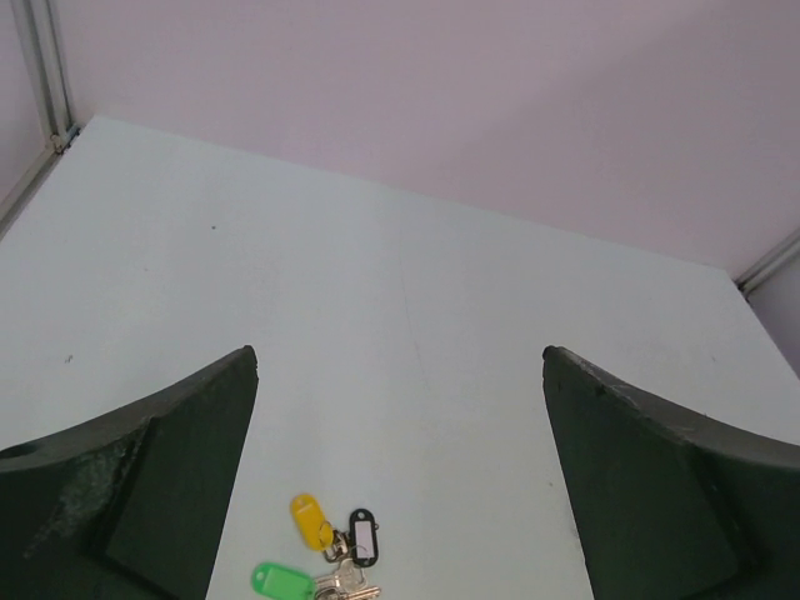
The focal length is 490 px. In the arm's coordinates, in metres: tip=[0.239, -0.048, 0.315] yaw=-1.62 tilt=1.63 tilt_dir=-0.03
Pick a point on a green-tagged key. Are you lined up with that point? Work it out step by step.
Green-tagged key: pixel (276, 581)
Spot straight below the gripper: (278, 594)
Gap right in the picture ≈ -0.003 m
Gap up in the picture ≈ 0.007 m
Picture right, in the arm's axes = (cos(yaw), sin(yaw)) = (cos(-1.62), sin(-1.62)) = (-0.049, -0.999)
Picture up, in the arm's axes = (-sin(yaw), cos(yaw)) = (0.999, -0.049)
Move = gap right × picture right + gap up × picture up = -0.003 × (-0.049, -0.999) + 0.007 × (0.999, -0.049) = (0.007, 0.003) m
Target = tip + move = (0.239, -0.048) + (0.007, 0.003) = (0.246, -0.045) m
Distance to move = √(0.007² + 0.003²) = 0.008 m
Lined up (within 0.02 m)? 0.008 < 0.02, so yes
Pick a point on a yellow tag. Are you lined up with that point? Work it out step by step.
Yellow tag: pixel (315, 528)
Spot straight below the gripper: (278, 594)
Gap right in the picture ≈ 0.021 m
Gap up in the picture ≈ 0.048 m
Picture right, in the arm's axes = (cos(yaw), sin(yaw)) = (cos(-1.62), sin(-1.62)) = (-0.049, -0.999)
Picture up, in the arm's axes = (-sin(yaw), cos(yaw)) = (0.999, -0.049)
Move = gap right × picture right + gap up × picture up = 0.021 × (-0.049, -0.999) + 0.048 × (0.999, -0.049) = (0.047, -0.023) m
Target = tip + move = (0.239, -0.048) + (0.047, -0.023) = (0.286, -0.071) m
Distance to move = √(0.047² + (-0.023)²) = 0.052 m
Lined up (within 0.02 m)? 0.052 ≥ 0.02, so no
